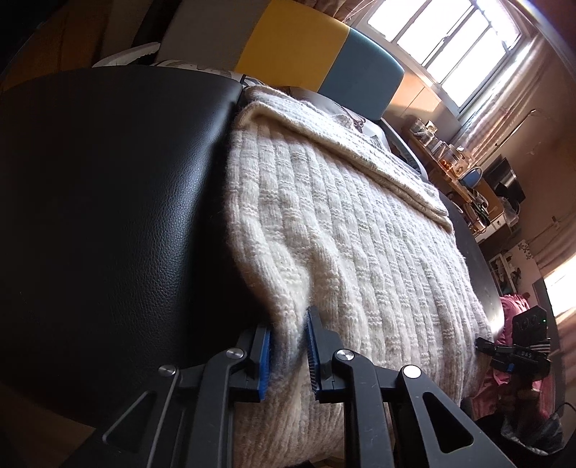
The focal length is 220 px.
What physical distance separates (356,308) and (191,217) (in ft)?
0.436

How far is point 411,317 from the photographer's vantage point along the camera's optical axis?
0.581 ft

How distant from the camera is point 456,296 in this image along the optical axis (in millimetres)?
246

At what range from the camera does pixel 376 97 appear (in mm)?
828

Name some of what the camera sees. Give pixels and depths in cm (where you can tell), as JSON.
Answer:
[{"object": "bright window", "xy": [450, 43]}, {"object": "cluttered shelf", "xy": [450, 162], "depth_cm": 110.4}, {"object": "cream cable-knit sweater", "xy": [360, 234]}]

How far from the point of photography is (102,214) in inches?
4.53

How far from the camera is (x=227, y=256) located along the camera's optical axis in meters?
0.130

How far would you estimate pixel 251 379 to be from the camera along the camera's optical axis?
7.3 centimetres

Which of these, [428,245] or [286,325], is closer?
[286,325]

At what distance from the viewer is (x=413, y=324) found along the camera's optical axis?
173mm

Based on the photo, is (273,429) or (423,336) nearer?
(273,429)

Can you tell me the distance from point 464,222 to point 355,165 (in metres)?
0.664

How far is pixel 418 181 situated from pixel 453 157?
1.156 meters

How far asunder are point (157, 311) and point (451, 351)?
0.889 feet

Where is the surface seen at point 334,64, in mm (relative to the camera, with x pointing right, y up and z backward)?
(208, 822, -692)

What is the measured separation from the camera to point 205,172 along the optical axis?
18.0 centimetres

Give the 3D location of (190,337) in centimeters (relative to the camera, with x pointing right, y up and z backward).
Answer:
(-5.5, -4.8, -11.0)

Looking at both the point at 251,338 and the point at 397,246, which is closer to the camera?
the point at 251,338
